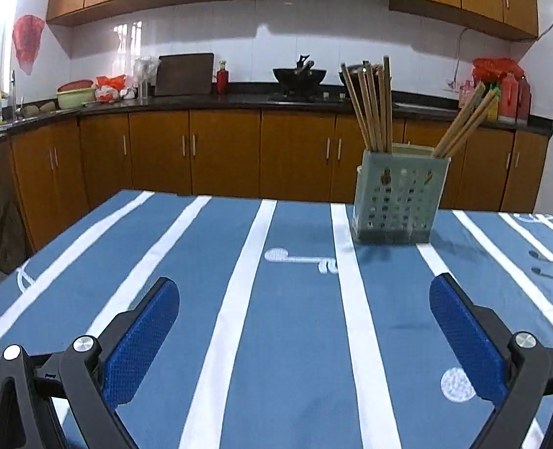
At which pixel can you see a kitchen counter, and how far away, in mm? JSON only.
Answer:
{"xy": [232, 101], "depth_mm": 1434}

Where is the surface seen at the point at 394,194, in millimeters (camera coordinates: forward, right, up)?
(405, 166, 40)

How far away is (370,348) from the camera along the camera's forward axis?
10.23 inches

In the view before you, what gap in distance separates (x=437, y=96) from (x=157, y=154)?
1.915m

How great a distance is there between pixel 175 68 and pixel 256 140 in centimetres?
91.9

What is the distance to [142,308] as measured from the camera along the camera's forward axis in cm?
9.3

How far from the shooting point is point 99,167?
5.219ft

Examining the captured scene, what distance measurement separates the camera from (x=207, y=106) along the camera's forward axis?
142.5cm

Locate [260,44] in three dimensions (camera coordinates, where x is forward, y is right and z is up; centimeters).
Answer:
(175.6, -12.7, 118.8)

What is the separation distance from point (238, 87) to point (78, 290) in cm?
186.2

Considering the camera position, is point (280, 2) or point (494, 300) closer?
point (494, 300)

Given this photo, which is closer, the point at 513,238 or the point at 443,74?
the point at 513,238

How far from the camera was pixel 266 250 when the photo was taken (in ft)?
1.398

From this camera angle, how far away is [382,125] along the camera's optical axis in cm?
35.3

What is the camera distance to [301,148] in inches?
59.04

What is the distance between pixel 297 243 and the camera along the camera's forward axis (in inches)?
17.58

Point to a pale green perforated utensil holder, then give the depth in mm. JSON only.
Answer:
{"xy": [396, 197], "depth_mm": 406}

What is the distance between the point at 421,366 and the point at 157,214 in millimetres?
468

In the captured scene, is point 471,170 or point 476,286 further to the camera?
point 471,170
